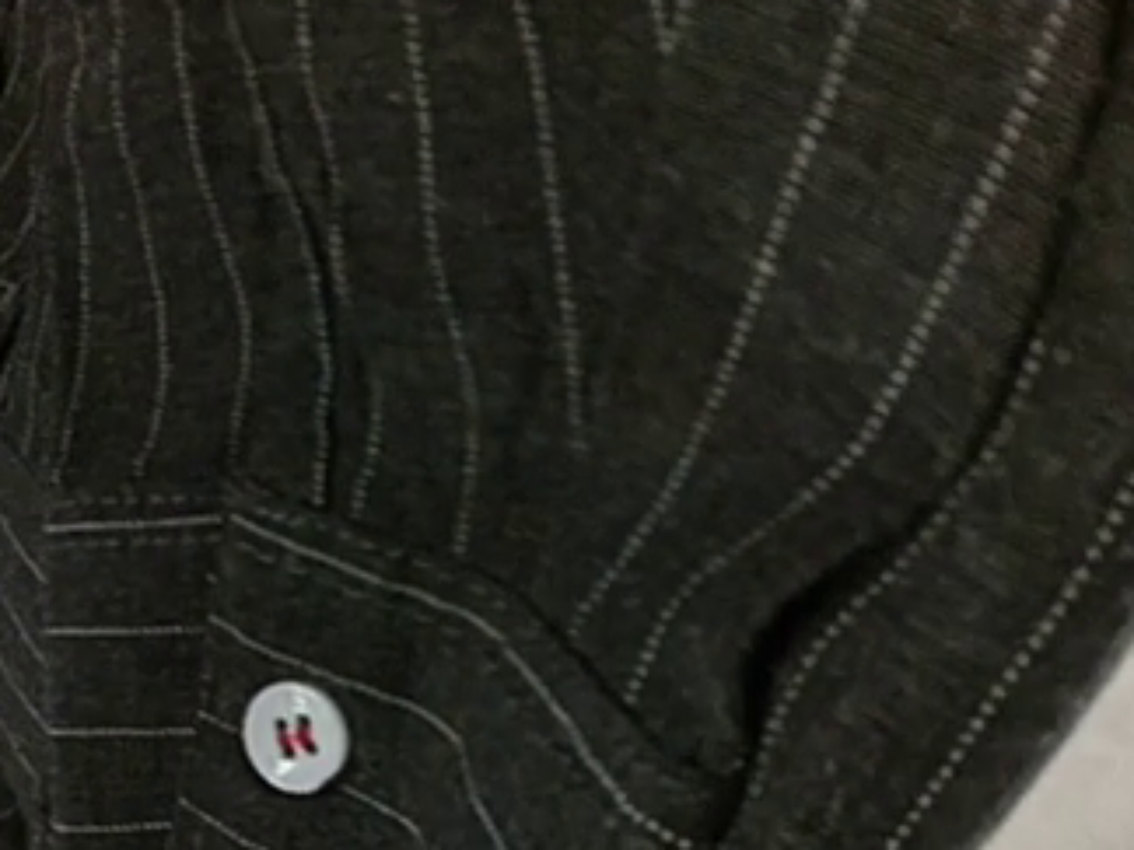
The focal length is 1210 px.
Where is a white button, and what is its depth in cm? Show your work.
Position in the image: (292, 729)
Edges: (295, 683), (295, 792)
Span in pixels = 792 - 683 = 109 px
Physical span ~ 1.1 cm
Distance = focal length * physical span / span in pixels = 1210 * 1.1 / 109 = 12.2 cm
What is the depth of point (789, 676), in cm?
8.2
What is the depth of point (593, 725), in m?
0.090
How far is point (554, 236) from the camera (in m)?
0.087
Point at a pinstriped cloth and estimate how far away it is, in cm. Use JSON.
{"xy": [596, 257], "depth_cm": 8.5}
